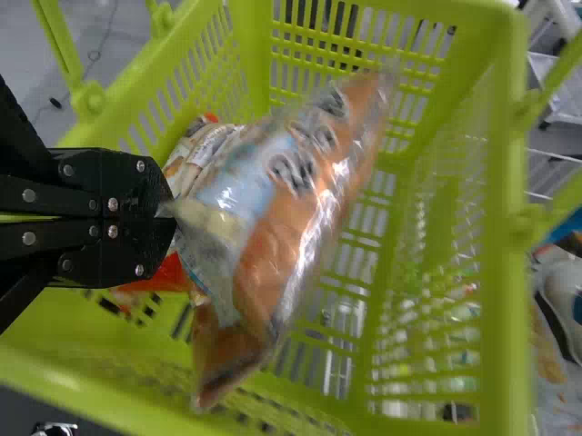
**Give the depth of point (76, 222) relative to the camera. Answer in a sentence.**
Point (76, 222) has a depth from the camera of 4.5 inches.

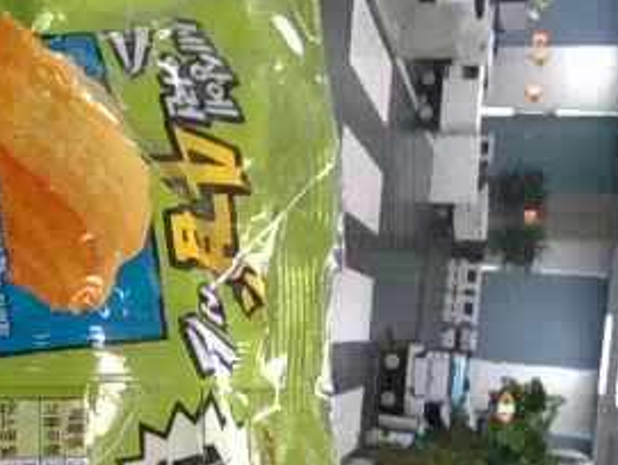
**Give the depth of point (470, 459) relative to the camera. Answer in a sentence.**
Point (470, 459) has a depth from the camera of 270.8 inches.

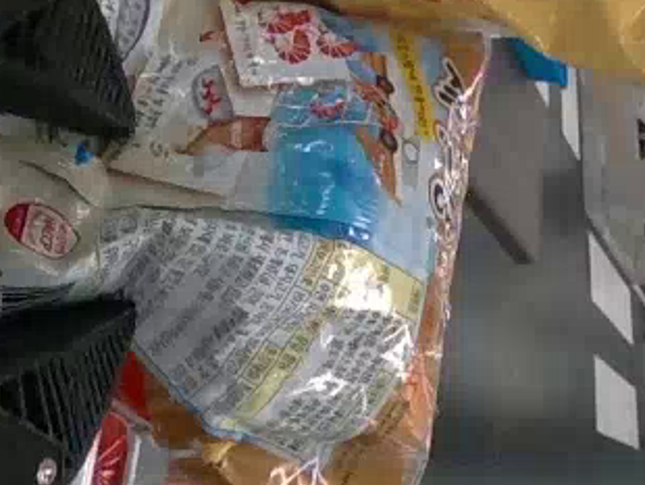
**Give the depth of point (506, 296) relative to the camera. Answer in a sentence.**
Point (506, 296) has a depth from the camera of 157.3 inches.

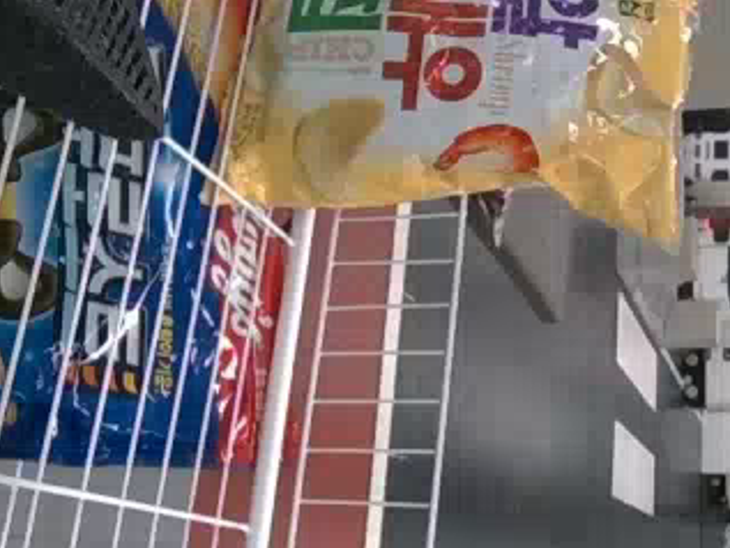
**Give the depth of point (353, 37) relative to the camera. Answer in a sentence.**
Point (353, 37) has a depth from the camera of 18.3 inches.

